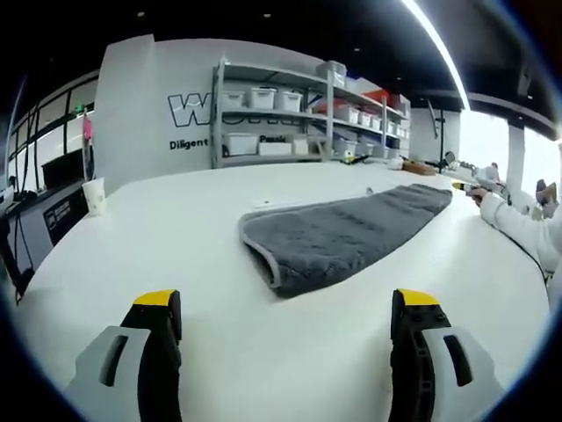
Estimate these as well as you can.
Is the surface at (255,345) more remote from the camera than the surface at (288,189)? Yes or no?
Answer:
No
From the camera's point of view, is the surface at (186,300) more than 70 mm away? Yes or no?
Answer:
Yes
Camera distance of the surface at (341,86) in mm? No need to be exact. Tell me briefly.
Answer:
Around 2308 mm.
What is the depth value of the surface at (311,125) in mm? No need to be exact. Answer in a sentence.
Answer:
That's 2900 mm.
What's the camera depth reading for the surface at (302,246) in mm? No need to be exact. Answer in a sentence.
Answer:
That's 200 mm.
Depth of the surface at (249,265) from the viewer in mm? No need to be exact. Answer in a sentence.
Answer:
I'd say 188 mm.
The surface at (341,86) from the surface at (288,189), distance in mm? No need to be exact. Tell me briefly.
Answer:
Close to 2743 mm.
